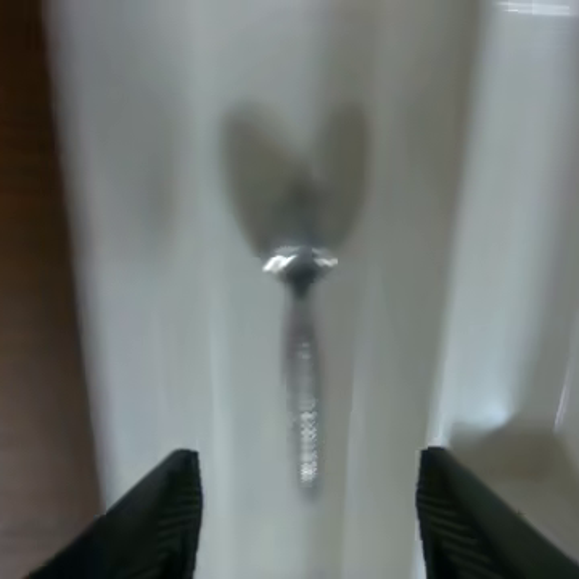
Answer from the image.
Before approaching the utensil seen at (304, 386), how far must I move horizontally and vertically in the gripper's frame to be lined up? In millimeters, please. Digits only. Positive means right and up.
[-3, -47]
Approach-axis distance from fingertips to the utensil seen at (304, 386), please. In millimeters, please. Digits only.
90
